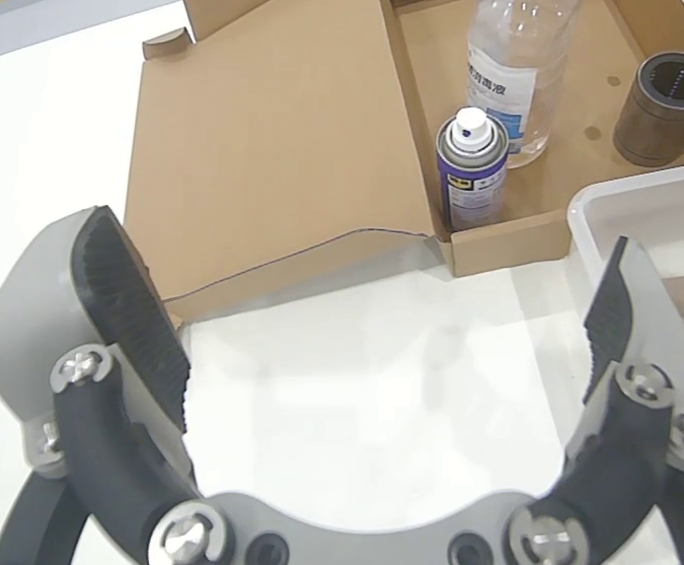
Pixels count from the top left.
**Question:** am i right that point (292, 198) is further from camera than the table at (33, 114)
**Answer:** no

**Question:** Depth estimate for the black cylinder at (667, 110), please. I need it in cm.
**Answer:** around 28.8 cm

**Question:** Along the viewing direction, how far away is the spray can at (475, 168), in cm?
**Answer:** around 27.9 cm

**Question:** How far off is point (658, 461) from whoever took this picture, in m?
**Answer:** around 0.073 m

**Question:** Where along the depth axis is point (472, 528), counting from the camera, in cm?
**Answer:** around 6.5 cm

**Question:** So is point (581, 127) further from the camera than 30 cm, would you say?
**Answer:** yes

